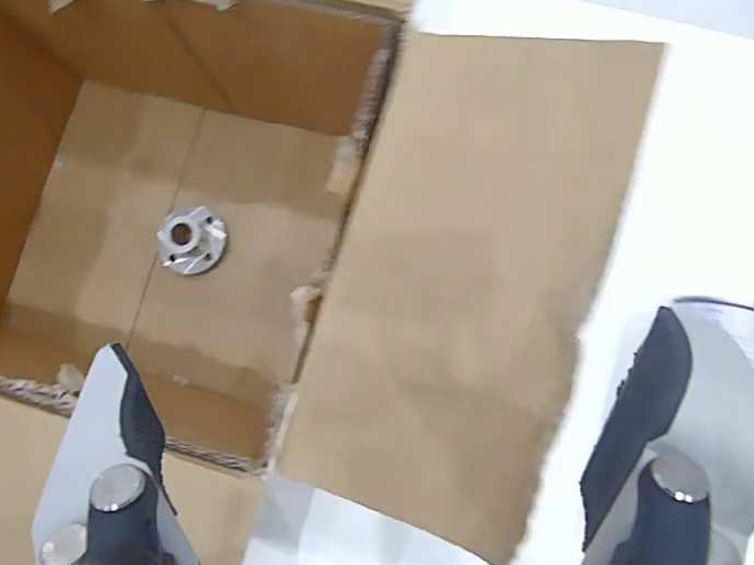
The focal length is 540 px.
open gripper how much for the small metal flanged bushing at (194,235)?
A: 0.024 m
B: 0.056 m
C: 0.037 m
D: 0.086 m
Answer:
B
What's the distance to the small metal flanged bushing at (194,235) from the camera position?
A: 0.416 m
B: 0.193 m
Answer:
A
